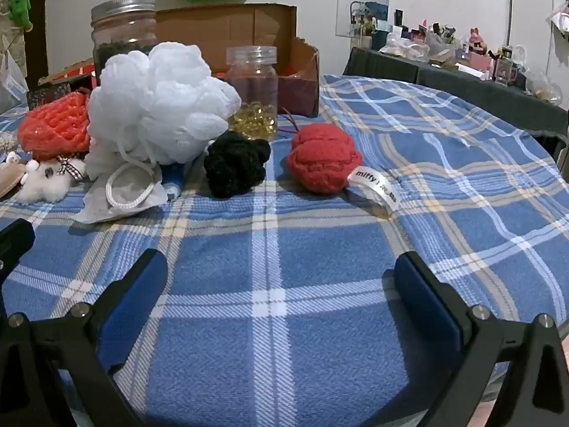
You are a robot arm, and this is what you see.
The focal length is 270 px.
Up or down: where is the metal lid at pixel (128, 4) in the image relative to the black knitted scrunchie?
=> Up.
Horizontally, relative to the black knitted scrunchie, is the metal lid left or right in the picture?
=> Left.
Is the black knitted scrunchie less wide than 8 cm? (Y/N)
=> Y.
